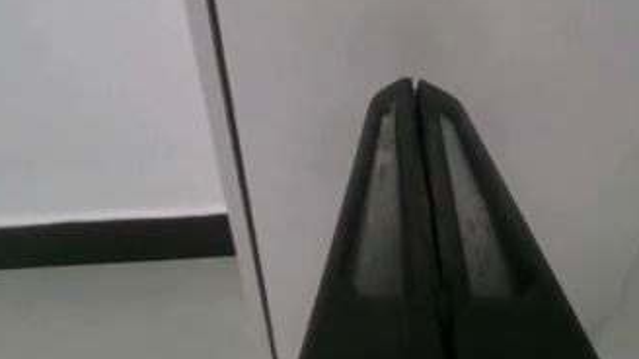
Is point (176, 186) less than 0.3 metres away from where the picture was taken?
No
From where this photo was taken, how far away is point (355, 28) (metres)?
0.273 metres
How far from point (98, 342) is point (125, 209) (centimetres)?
14.6 centimetres
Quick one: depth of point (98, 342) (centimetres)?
73.7 centimetres
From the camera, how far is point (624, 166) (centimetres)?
34.6 centimetres
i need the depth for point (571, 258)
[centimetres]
40.0 centimetres
